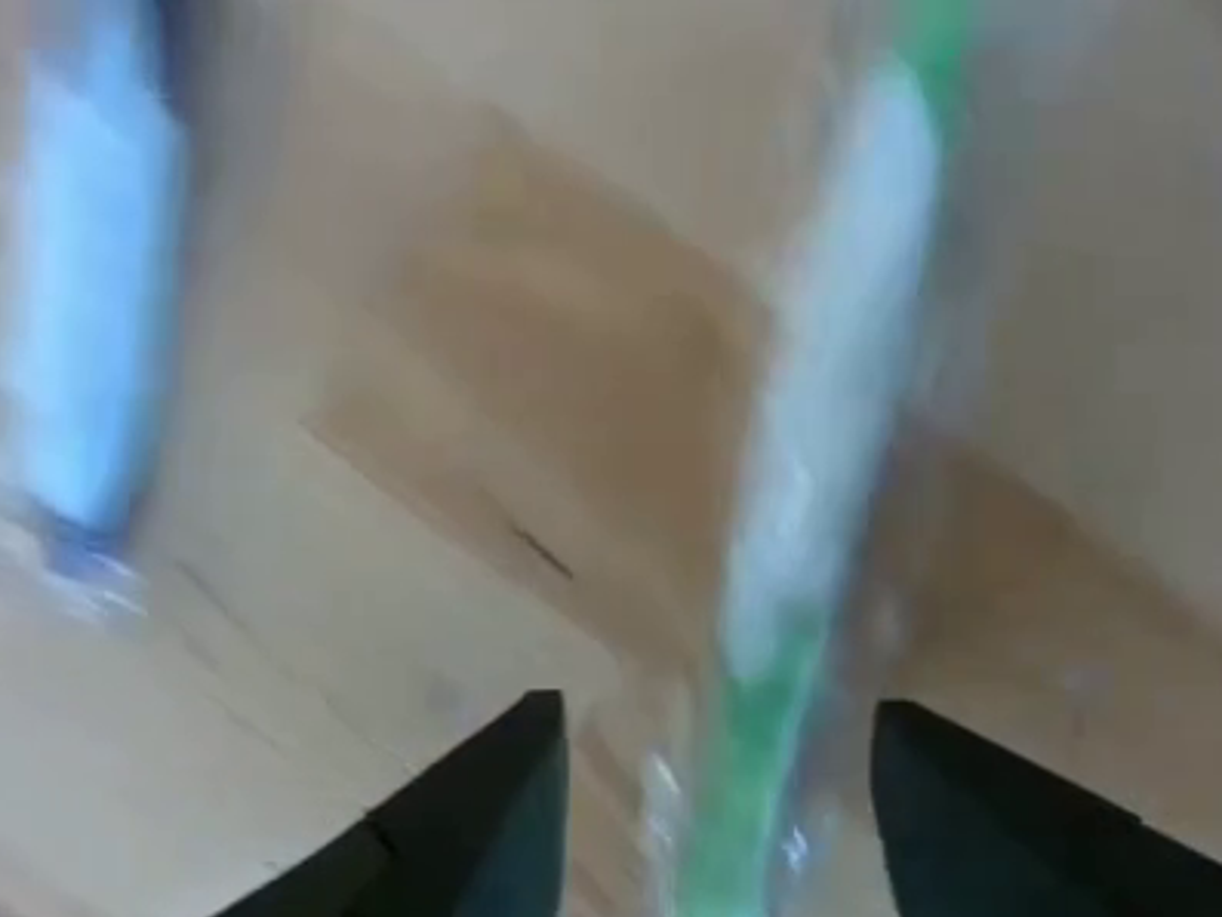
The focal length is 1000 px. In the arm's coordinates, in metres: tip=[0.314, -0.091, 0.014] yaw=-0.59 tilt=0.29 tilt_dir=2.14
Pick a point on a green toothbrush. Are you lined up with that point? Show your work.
Green toothbrush: pixel (823, 490)
Spot straight below the gripper: (734, 711)
Offset right in the image: about 0.009 m
Offset up in the image: about 0.026 m
Image right, in the arm's axes = (cos(yaw), sin(yaw)) = (cos(-0.59), sin(-0.59)) = (0.831, -0.556)
Image up, in the arm's axes = (-sin(yaw), cos(yaw)) = (0.556, 0.831)
Move = offset right * image right + offset up * image up = 0.009 * (0.831, -0.556) + 0.026 * (0.556, 0.831) = (0.022, 0.017) m
Target = tip + move = (0.314, -0.091) + (0.022, 0.017) = (0.336, -0.074) m
Length of the move = sqrt(0.022^2 + 0.017^2) = 0.028 m
Lined up (within 0.02 m)? 0.028 >= 0.02, so no
